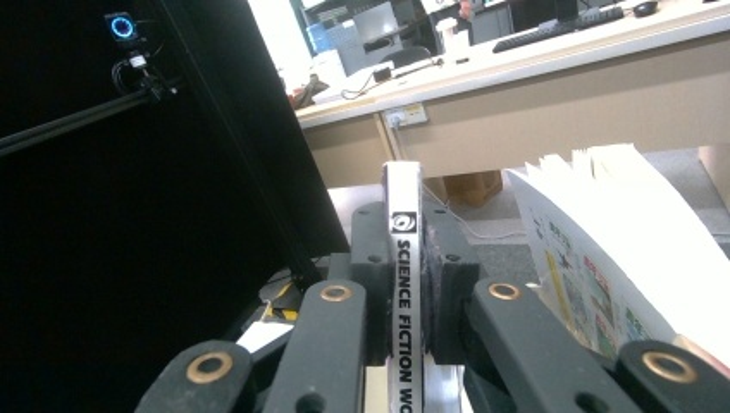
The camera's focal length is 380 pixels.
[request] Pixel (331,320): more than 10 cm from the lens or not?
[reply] no
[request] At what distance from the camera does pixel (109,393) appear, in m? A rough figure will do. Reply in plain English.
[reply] Pixel (109,393) is at a depth of 1.13 m.
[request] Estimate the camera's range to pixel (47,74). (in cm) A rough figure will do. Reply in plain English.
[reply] From where the picture was taken, pixel (47,74) is about 105 cm away.
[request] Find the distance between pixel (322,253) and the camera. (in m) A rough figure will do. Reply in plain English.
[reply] In this image, the depth of pixel (322,253) is roughly 1.68 m.
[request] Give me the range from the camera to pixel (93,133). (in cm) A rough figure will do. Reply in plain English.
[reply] Pixel (93,133) has a depth from the camera of 112 cm.
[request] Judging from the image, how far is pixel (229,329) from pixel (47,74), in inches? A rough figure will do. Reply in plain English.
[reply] The distance from pixel (229,329) to pixel (47,74) is 41 in.
